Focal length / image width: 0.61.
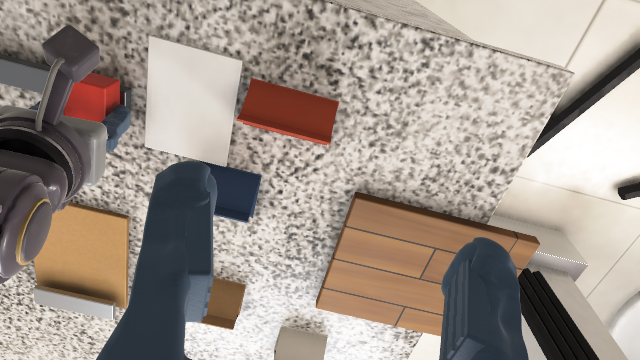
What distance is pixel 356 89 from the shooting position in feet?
1.276

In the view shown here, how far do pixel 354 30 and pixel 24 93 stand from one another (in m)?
0.343

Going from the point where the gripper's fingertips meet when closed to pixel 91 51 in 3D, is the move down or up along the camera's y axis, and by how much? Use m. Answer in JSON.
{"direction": "up", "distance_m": 0.098}

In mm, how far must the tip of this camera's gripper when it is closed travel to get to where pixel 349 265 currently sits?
372

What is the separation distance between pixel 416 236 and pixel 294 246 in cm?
14.7

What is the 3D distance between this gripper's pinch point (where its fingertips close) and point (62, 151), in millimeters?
232

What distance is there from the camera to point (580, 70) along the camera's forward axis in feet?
3.989

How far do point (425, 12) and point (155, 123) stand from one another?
60.7cm

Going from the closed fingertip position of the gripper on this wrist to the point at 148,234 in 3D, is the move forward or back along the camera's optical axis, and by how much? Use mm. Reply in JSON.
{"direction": "back", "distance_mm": 32}

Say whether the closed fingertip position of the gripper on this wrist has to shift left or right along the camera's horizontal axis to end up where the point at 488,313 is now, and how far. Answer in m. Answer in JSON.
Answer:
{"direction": "right", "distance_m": 0.036}

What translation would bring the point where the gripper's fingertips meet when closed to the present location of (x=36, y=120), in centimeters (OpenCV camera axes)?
(-18.6, -5.3, 13.1)

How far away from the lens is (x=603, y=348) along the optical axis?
109.4 cm

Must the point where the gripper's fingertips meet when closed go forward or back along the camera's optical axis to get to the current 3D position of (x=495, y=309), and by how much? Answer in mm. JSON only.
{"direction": "back", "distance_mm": 24}

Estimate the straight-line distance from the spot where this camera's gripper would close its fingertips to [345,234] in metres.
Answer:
0.341

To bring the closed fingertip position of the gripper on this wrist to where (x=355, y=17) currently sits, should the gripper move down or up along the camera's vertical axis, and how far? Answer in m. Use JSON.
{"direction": "up", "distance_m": 0.160}

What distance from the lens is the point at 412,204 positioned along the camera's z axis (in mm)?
451

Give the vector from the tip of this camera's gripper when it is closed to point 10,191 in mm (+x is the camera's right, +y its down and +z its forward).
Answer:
(-164, -9, 83)

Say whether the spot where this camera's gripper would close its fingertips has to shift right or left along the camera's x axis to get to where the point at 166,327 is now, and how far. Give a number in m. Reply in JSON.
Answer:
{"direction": "left", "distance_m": 0.032}

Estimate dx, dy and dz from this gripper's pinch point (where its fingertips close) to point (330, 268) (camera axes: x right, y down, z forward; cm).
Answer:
(0.8, 9.3, 36.4)

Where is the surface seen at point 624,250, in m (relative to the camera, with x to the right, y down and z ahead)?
(1.179, 0.273, 1.540)
